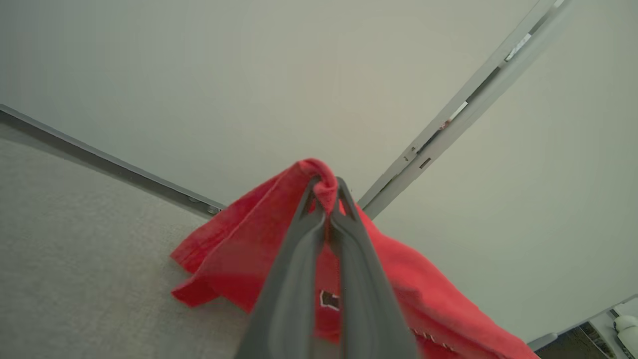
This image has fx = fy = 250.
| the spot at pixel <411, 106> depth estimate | 0.537 meters |
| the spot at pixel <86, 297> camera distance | 0.172 meters |
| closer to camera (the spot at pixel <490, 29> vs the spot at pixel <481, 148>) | The spot at pixel <490, 29> |
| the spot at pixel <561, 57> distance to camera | 0.477 meters |
